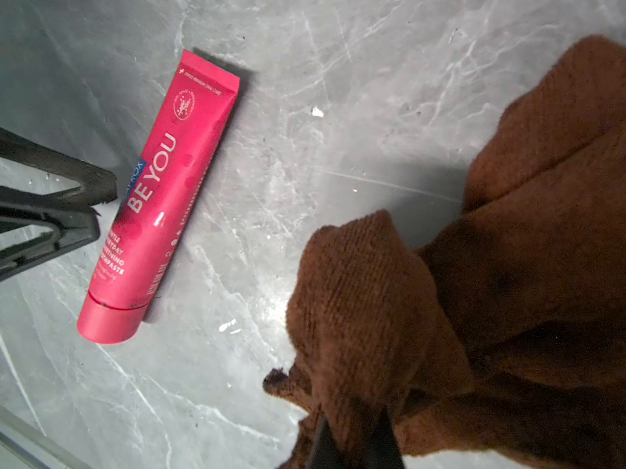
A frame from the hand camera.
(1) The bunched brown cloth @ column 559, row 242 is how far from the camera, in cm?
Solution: 10.2 cm
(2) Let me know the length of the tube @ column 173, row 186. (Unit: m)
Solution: 0.152 m
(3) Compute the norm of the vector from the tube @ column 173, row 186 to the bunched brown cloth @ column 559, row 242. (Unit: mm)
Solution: 163 mm
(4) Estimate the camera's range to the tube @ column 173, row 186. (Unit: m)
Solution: 0.150 m
